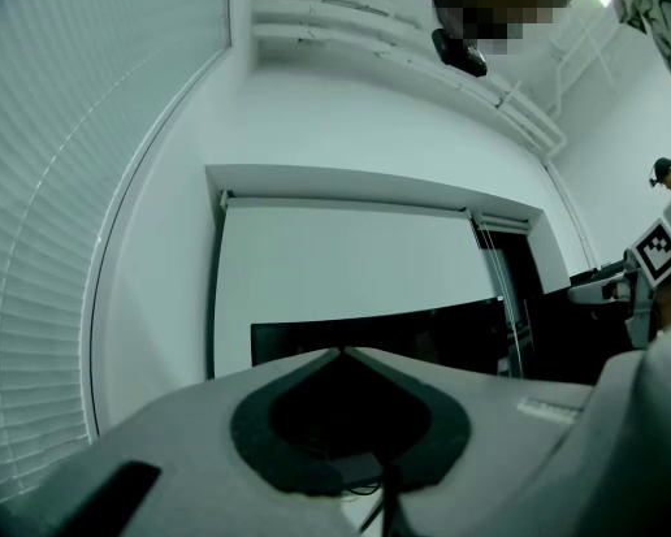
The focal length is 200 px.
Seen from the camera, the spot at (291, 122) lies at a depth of 29.4 inches.
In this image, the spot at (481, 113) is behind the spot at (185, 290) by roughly 36.4 inches.
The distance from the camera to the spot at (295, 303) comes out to 26.1 inches.
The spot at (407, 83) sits 48.8 inches from the camera.
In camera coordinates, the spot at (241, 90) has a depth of 30.8 inches.
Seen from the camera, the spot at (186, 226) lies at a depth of 20.4 inches.
